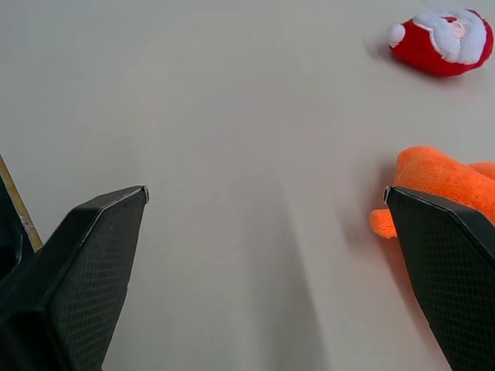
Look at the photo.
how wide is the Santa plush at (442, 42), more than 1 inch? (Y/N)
Y

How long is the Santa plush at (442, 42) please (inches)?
approximately 2.9 inches

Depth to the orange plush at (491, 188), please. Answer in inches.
approximately 5.9 inches

